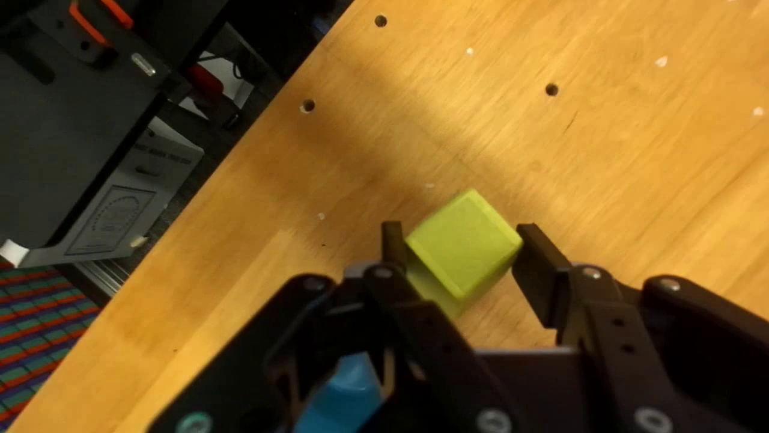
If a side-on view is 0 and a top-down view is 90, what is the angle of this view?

85 degrees

